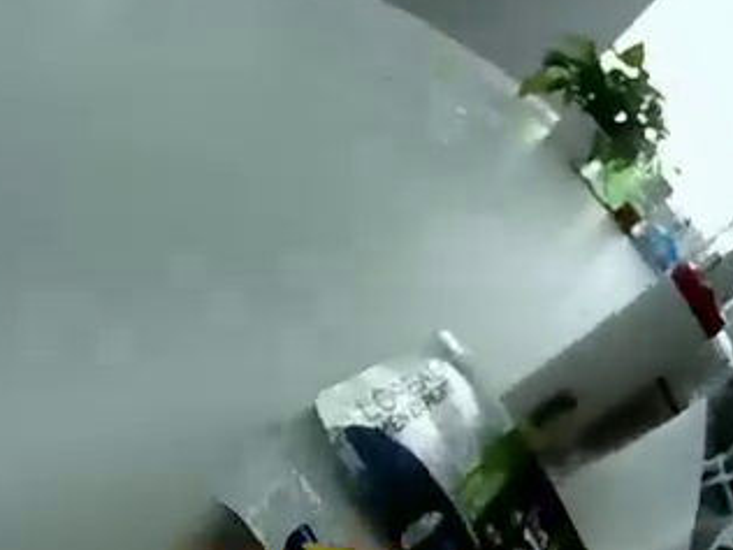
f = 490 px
far object the potted plant near (601, 93) vs the white printed pouch near (402, 400) - the potted plant
nearer of the spot at pixel (316, 295) and the white table near (73, 233) - the white table near (73, 233)
the spot at pixel (293, 12) depth - 0.538 m
which nearer the spot at pixel (135, 91) vs the spot at pixel (536, 279) - the spot at pixel (135, 91)
distance camera to the spot at pixel (567, 8) - 2.301 m
